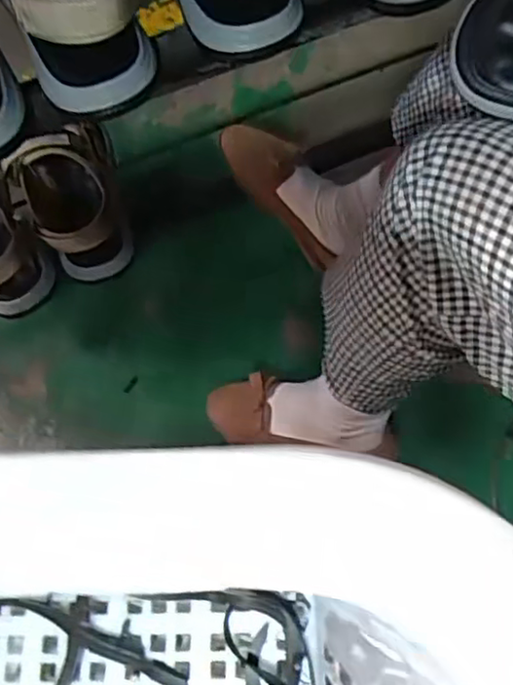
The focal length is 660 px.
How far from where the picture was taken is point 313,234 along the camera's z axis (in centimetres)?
78.0

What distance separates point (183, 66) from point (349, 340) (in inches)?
11.35

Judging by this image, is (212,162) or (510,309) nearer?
(510,309)

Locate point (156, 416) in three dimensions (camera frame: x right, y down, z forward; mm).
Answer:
(-132, 96, 865)

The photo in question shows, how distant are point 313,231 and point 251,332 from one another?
185 mm

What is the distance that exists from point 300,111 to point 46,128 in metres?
0.467

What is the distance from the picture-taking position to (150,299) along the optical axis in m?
0.889

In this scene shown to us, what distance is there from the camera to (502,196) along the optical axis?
0.371 metres

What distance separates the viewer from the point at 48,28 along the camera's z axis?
1.471ft

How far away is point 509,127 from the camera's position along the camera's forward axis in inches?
15.39

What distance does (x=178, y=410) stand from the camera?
874 millimetres

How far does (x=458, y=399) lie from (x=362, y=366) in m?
0.316

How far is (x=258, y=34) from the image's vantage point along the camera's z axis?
491 mm

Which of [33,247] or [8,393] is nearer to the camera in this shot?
[33,247]

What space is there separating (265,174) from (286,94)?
0.297 m

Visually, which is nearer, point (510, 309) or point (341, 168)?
point (510, 309)

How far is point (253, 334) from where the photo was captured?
2.945ft

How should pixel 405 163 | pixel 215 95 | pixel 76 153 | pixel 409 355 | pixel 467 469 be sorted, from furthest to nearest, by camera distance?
pixel 215 95 → pixel 467 469 → pixel 76 153 → pixel 409 355 → pixel 405 163

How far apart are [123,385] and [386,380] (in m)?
0.432

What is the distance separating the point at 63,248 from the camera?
0.726 m

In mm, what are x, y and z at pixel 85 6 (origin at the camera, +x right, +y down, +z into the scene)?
(-115, -226, 430)

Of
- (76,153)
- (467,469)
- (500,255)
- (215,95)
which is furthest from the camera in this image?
(215,95)

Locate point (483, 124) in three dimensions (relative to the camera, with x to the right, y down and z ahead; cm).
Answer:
(13.9, -13.4, 39.7)
